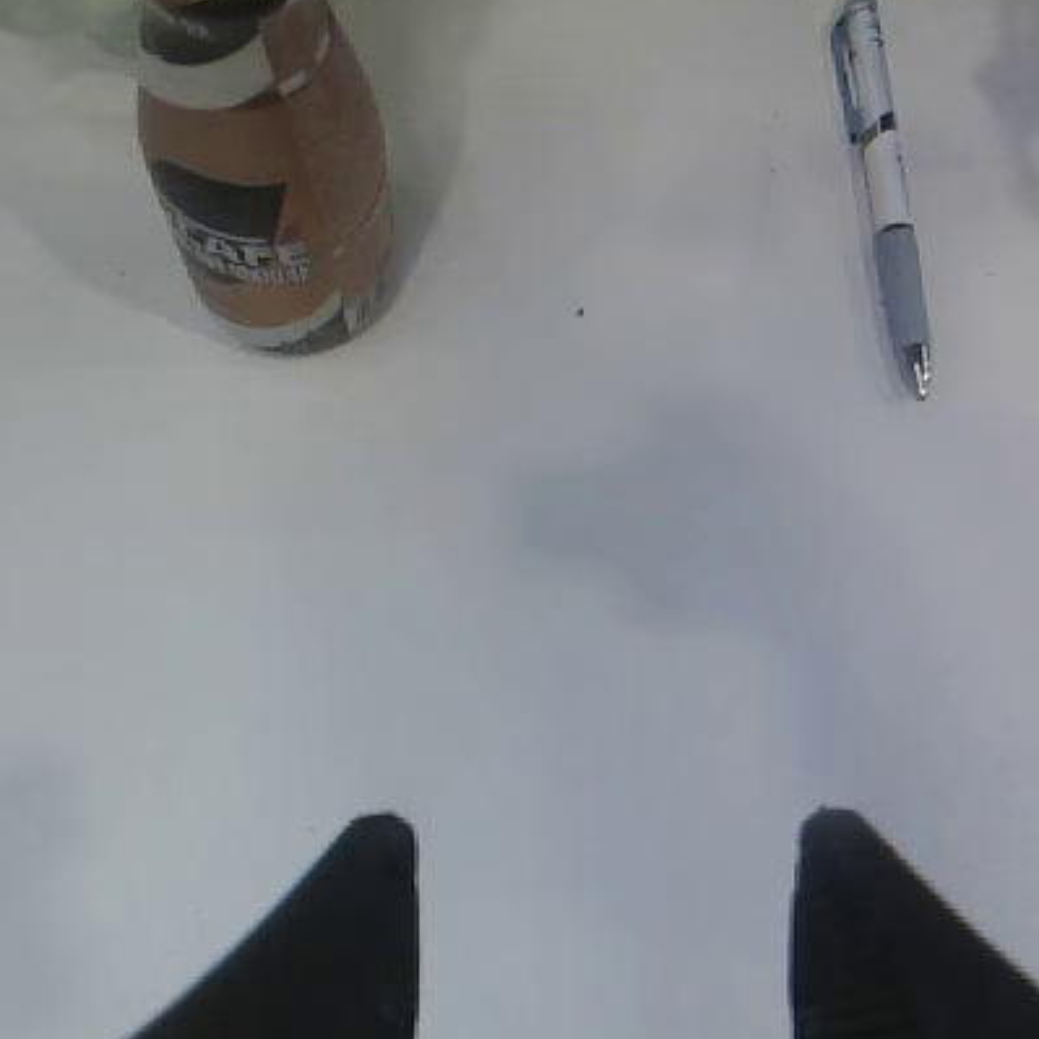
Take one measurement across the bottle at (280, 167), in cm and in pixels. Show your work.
Actual span ≈ 5.7 cm
Edge pixels: (149, 167), (386, 167)
Span in the image = 386 - 149 = 237 px
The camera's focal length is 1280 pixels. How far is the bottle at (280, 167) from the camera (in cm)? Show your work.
Depth = focal length · actual span / span in the image = 1280 · 5.7 / 237 = 30.8 cm
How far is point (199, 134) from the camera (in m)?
0.280
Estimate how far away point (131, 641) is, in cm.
34.5
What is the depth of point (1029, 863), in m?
0.352
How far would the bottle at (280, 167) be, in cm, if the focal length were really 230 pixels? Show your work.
Depth = focal length · actual span / span in the image = 230 · 5.7 / 237 = 5.5 cm
